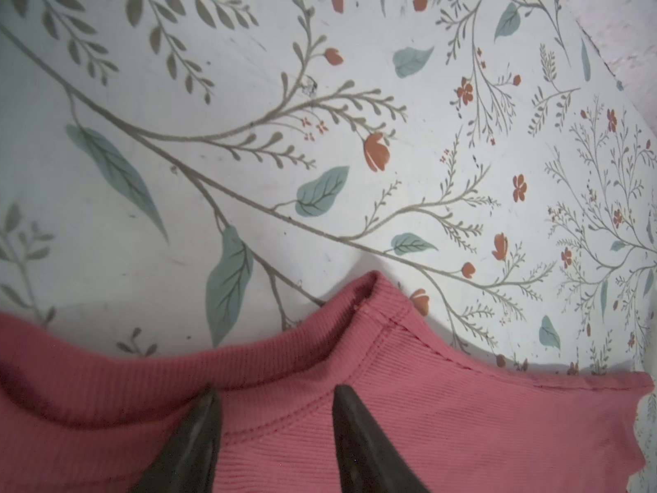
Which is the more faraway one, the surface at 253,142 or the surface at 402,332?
That would be the surface at 402,332.
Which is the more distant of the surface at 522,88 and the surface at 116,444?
Probably the surface at 522,88.
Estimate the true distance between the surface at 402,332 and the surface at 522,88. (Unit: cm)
Roughly 16.9 cm.
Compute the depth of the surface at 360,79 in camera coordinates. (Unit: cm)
Looks like 12.9 cm.
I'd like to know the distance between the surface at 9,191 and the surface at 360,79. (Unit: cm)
My estimate is 13.5 cm.
